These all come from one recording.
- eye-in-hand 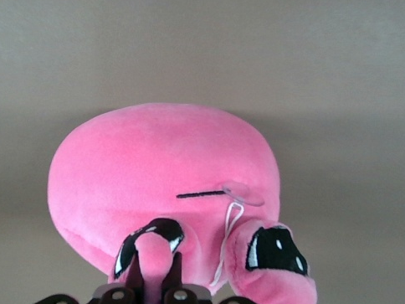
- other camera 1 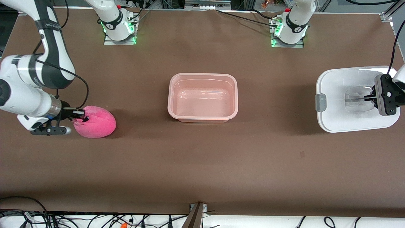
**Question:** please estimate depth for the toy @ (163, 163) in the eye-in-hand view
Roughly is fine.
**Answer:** 9 inches

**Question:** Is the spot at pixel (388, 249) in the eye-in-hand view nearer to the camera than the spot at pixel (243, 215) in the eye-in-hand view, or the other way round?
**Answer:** the spot at pixel (243, 215) in the eye-in-hand view

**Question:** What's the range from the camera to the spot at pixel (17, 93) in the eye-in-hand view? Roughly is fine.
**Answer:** 13 inches

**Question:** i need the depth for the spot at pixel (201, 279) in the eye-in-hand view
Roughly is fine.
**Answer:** 8 inches

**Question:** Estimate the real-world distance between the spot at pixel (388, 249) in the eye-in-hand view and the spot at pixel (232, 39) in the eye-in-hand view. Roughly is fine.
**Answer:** 12 inches

